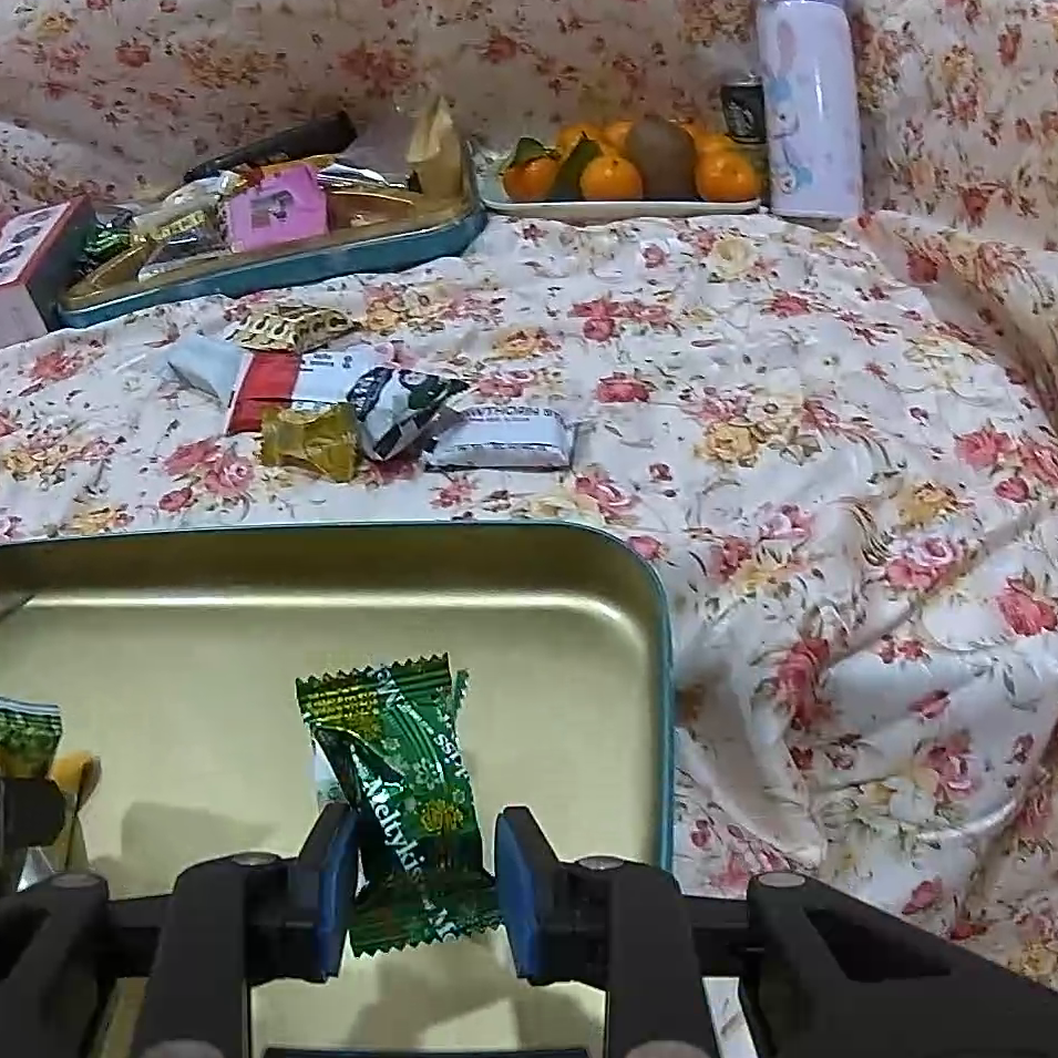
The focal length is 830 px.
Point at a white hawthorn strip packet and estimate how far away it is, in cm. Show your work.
Location: (493, 434)
Edges: (437, 436), (574, 436)
Span in the image = 574 - 437 = 137 px
Actual span ≈ 5.8 cm
Depth = focal length * actual span / span in the image = 830 * 5.8 / 137 = 35.1 cm
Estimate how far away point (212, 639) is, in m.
0.304
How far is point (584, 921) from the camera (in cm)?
9.1
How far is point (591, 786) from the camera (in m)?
0.239
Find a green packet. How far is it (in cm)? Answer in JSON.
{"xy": [382, 725], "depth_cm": 14.2}
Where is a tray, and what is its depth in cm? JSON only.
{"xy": [173, 644], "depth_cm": 30.6}
